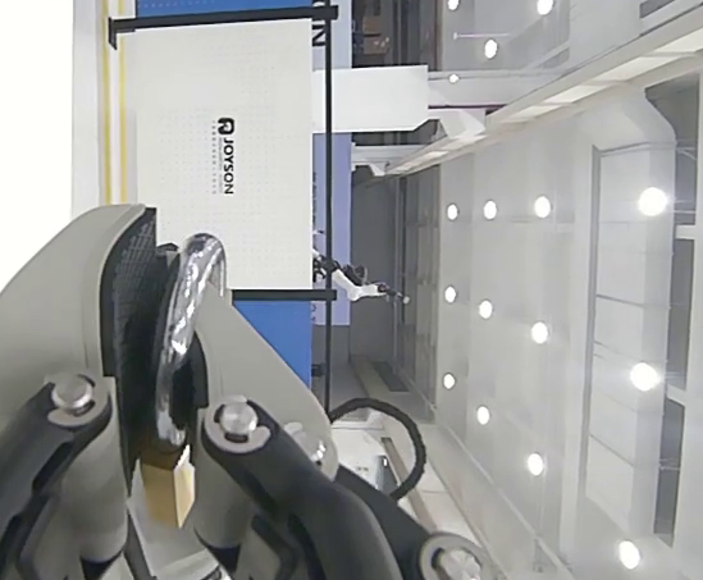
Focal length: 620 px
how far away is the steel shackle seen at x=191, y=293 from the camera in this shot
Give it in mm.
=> 111 mm
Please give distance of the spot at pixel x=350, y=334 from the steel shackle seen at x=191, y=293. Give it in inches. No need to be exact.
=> 264 in
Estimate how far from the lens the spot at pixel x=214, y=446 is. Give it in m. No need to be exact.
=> 0.09 m
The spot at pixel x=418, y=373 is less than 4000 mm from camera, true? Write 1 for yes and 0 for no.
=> 0
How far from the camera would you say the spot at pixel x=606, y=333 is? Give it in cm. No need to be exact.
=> 500 cm
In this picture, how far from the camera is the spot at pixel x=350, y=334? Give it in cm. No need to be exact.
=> 681 cm
